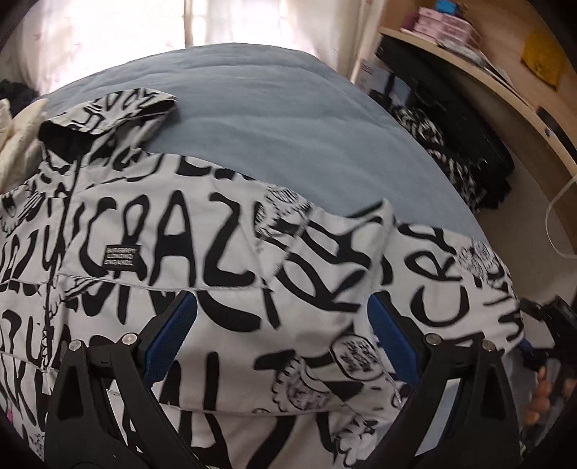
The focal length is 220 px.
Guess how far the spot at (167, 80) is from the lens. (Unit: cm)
43.2 centimeters
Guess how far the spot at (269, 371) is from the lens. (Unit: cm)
15.7 centimeters
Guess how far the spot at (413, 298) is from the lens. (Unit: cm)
22.0 centimeters
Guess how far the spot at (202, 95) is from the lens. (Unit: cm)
39.7 centimeters
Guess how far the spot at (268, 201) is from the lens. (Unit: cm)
26.4 centimeters
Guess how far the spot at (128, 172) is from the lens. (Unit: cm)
25.2 centimeters
